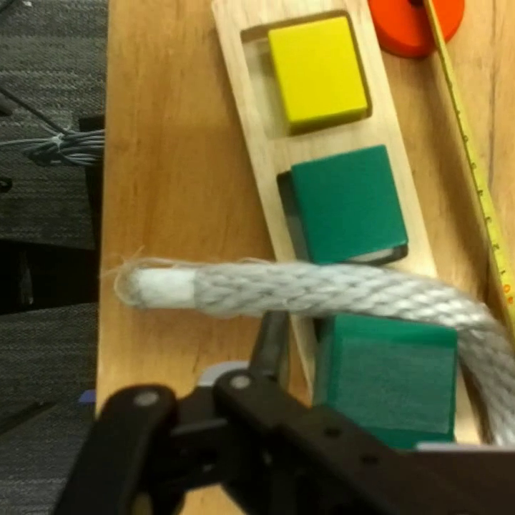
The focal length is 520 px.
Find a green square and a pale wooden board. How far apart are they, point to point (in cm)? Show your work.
Green square: at (342, 184), depth ≈ 16.7 cm
Pale wooden board: at (260, 119), depth ≈ 18.0 cm
Difference in the image plane ≈ 3.7 cm
Depth difference = 18.0 − 16.7 = 1.3 cm
Total distance = √(difference in the image plane² + depth difference²) = √(3.7² + 1.3²) = 3.9 cm
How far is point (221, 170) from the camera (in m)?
0.190
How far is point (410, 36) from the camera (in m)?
0.190
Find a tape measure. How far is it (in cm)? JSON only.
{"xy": [501, 270], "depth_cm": 18.7}
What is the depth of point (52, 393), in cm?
105.5
